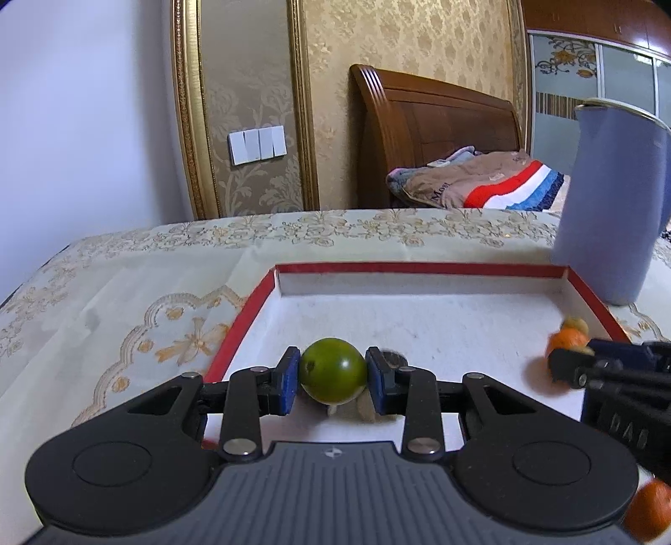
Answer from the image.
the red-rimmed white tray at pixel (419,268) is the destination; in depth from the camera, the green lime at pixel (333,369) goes farther
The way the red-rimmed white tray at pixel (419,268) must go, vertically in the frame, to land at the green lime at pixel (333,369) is down.
